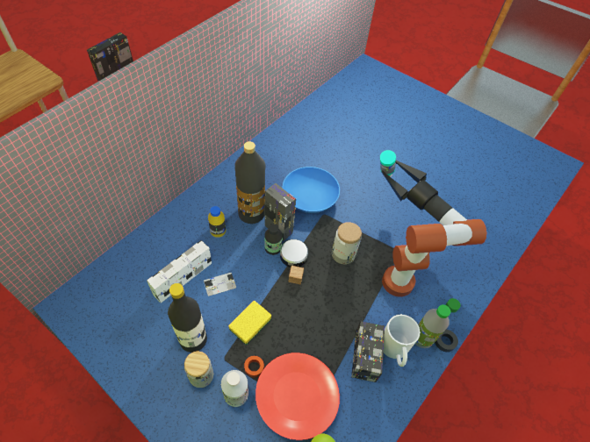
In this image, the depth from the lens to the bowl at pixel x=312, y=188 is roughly 1.6m.
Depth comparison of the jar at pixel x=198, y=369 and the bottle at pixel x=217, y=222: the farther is the bottle.
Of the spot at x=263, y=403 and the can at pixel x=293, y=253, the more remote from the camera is the can at pixel x=293, y=253.
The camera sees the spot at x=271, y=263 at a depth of 1.4m.
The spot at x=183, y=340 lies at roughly 1.1m from the camera.
